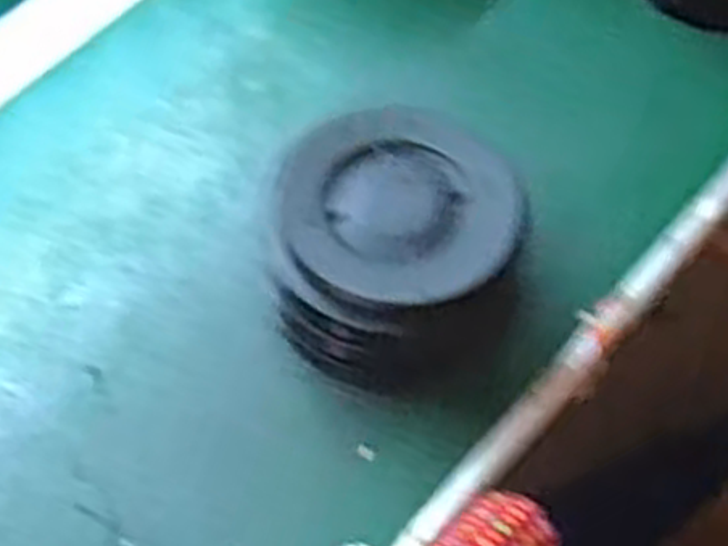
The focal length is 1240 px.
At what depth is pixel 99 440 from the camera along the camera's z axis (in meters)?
0.579

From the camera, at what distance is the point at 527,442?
57.9 centimetres

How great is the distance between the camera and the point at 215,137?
670mm

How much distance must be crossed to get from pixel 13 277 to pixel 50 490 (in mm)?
113

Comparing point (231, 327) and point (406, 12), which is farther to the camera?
point (406, 12)

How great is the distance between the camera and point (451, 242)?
561mm

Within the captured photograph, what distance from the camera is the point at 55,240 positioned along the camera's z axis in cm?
63.1

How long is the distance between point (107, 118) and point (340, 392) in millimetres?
207

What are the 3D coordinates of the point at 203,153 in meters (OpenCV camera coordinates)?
(-0.086, -0.064, 0.665)

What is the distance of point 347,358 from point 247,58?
0.196 metres

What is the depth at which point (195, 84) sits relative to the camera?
68.7 centimetres

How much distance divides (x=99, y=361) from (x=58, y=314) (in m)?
0.033

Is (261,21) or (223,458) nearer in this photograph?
(223,458)

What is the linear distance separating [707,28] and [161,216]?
337mm

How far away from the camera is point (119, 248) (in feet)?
2.073

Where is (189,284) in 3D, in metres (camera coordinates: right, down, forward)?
(-0.088, 0.006, 0.624)

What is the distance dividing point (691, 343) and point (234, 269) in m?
0.998

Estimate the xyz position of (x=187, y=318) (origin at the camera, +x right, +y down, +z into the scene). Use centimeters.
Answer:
(-8.7, 2.2, 61.2)

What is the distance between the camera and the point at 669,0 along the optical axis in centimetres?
72.3

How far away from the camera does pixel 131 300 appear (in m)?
0.617

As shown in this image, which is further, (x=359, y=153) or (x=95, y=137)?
(x=95, y=137)
